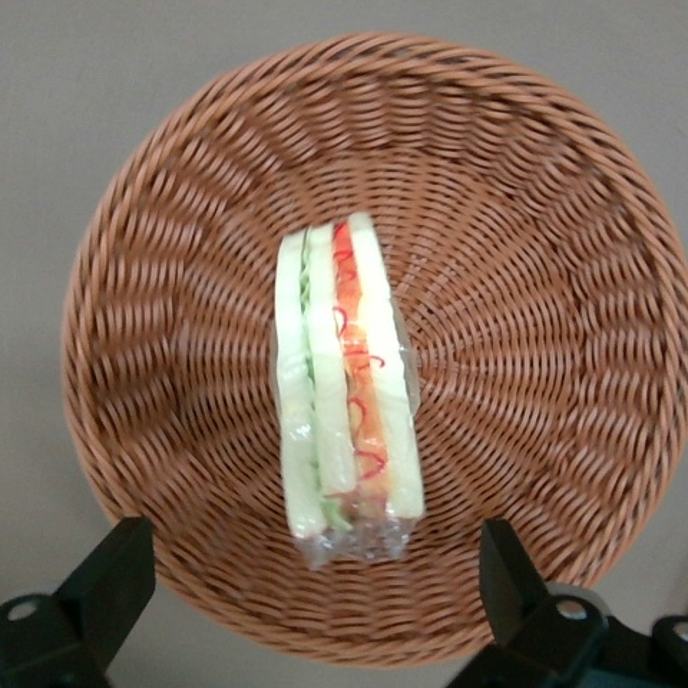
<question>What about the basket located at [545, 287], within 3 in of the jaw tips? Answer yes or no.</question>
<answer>No.</answer>
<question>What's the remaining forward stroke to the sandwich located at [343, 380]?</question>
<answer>2.0 in.</answer>
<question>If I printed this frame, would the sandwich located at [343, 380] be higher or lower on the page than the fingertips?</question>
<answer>Higher.</answer>
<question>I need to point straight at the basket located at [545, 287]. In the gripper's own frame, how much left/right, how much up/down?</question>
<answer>4.3 in right, 2.5 in up.</answer>
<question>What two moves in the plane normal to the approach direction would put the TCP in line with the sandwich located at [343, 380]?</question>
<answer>0.2 in right, 1.3 in up.</answer>
